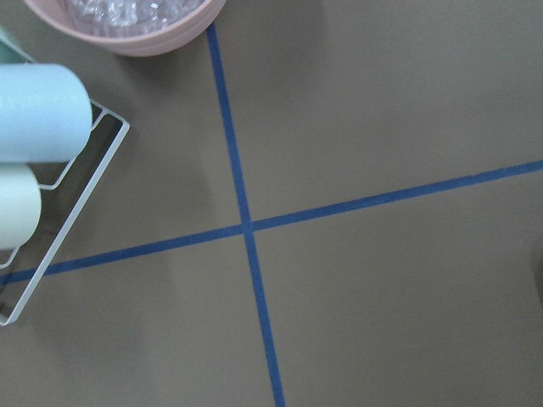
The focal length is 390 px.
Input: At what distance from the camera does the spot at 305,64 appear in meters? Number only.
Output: 0.399
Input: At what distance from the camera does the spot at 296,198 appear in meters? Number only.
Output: 0.392
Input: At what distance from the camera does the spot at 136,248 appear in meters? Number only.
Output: 0.388
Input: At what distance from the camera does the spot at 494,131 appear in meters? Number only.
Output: 0.397
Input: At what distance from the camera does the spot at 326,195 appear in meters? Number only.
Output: 0.392
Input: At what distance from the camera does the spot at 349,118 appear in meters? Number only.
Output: 0.397
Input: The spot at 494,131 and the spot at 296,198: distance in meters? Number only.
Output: 0.211
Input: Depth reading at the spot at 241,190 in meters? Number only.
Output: 0.392
